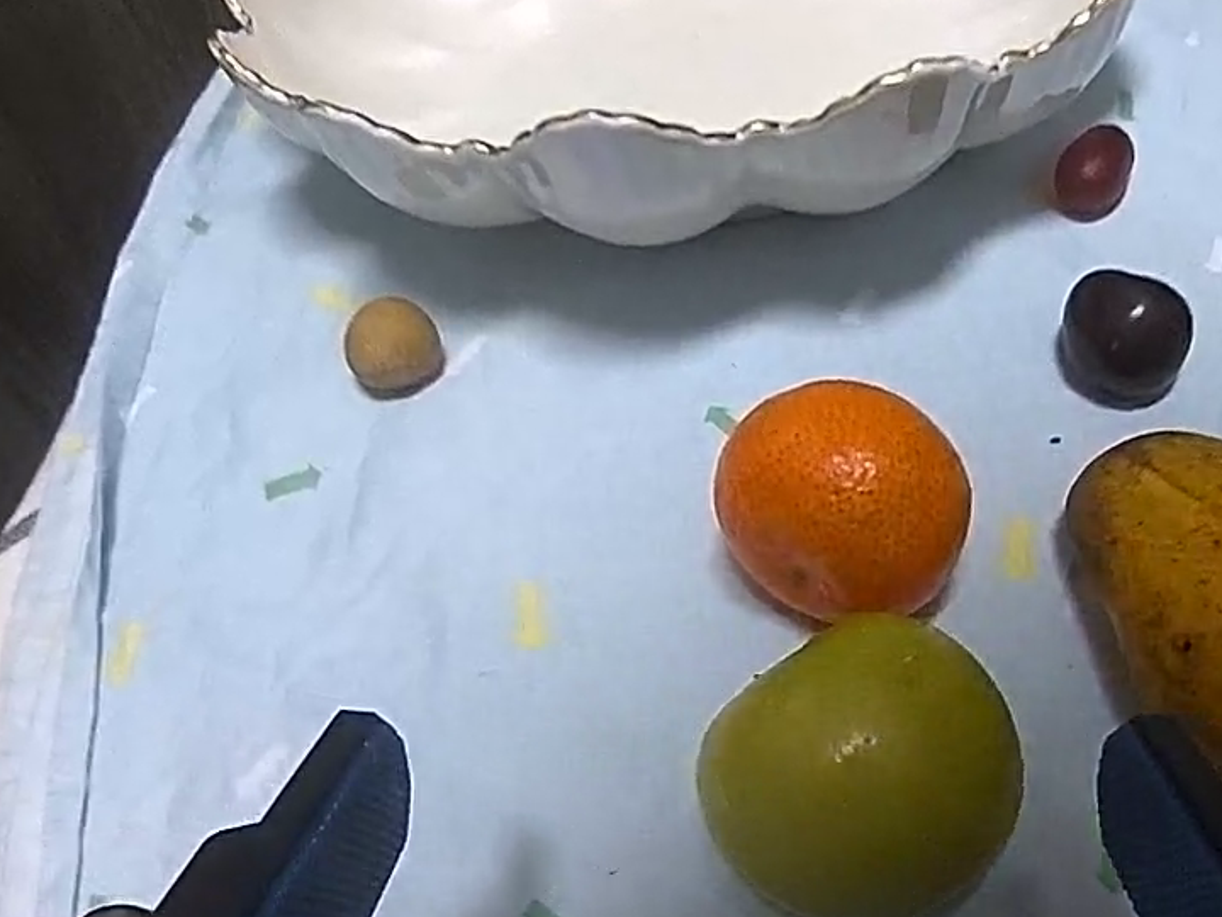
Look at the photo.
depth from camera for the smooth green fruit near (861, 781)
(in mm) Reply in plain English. Measured from the camera, the smooth green fruit near (861, 781) is 131 millimetres away.
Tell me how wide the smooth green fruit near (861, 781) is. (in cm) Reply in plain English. The span of the smooth green fruit near (861, 781) from edge to edge is 4.5 centimetres.
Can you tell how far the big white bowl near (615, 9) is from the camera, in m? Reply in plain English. The big white bowl near (615, 9) is at a depth of 0.351 metres.
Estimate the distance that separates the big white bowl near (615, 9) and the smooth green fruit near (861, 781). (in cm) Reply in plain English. The Euclidean distance from the big white bowl near (615, 9) to the smooth green fruit near (861, 781) measures 30.4 centimetres.
